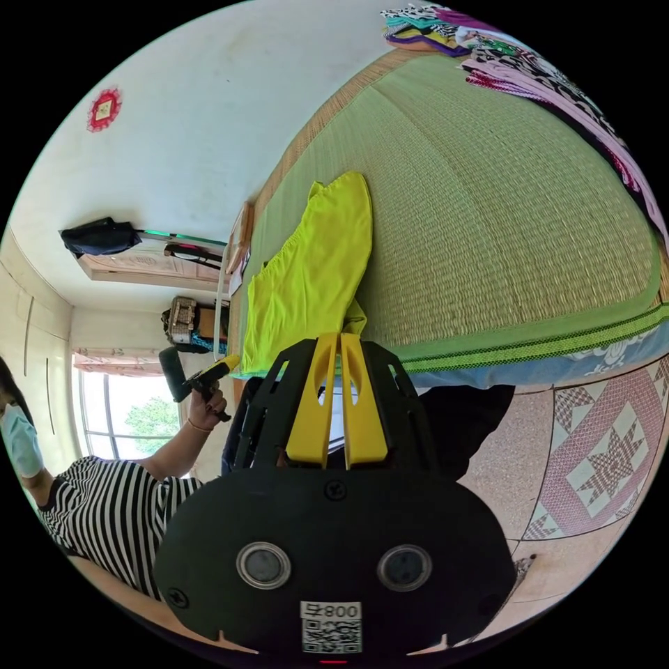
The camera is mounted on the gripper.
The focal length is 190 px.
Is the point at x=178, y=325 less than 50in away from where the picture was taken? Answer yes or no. No
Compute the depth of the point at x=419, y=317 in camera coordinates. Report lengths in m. 0.194m or so.
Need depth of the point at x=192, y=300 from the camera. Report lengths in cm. Around 211.6cm.
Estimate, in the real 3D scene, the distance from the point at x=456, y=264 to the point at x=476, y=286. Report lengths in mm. About 32mm, straight-line.
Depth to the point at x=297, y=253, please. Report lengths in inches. It's 17.3in away.
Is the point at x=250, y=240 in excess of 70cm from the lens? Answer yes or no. Yes
